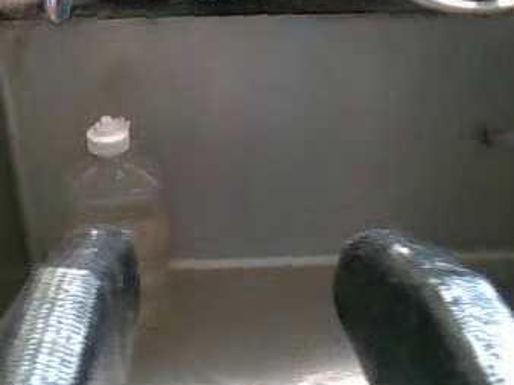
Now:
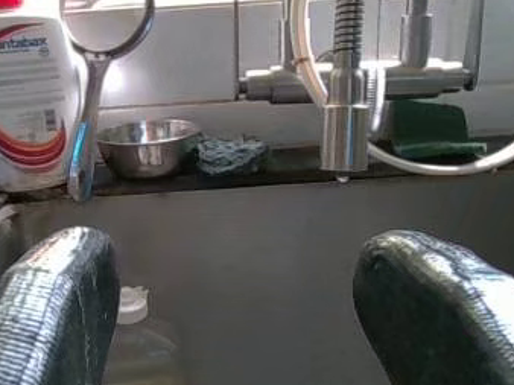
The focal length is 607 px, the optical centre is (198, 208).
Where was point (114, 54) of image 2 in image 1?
out of view
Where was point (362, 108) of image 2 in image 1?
out of view
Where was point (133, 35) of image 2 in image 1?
out of view
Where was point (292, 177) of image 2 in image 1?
[295, 6]
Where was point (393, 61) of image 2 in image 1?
out of view
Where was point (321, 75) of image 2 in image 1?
out of view
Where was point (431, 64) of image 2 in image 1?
out of view
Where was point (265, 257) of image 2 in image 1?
[259, 97]
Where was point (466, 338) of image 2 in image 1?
on the gripper
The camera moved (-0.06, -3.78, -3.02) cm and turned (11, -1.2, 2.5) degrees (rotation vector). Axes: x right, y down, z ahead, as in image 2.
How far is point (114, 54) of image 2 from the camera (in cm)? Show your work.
In image 1: out of view, so can't triangulate
Depth ≈ 47.5 cm
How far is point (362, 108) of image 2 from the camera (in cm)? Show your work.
In image 1: out of view, so can't triangulate
Depth ≈ 29.1 cm
